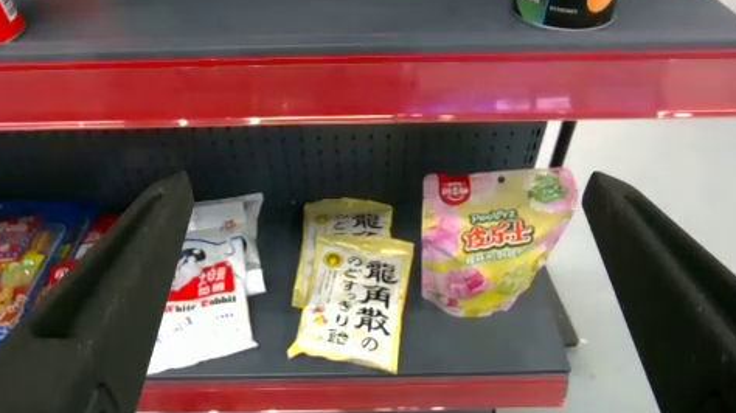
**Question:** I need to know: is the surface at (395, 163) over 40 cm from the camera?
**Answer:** yes

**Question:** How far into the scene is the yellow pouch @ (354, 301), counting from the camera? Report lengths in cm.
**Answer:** Looks like 65.0 cm.

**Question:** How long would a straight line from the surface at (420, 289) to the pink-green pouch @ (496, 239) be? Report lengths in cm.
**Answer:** Approximately 14.5 cm.

